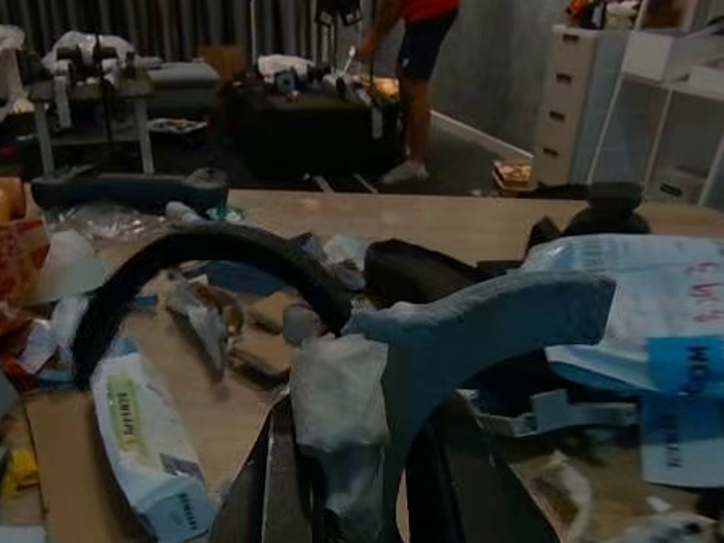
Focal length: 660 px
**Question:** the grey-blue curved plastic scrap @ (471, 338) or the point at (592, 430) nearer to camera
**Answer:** the grey-blue curved plastic scrap @ (471, 338)

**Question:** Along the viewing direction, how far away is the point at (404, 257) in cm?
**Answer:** 50 centimeters

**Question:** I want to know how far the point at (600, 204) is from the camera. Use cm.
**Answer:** 48 centimeters

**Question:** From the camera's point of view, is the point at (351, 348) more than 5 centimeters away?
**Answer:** yes

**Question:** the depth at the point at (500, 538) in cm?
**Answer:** 7 centimeters

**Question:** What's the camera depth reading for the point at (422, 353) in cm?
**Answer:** 8 centimeters

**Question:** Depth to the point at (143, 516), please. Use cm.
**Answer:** 27 centimeters

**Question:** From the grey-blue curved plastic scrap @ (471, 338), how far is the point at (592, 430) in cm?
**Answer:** 31 centimeters

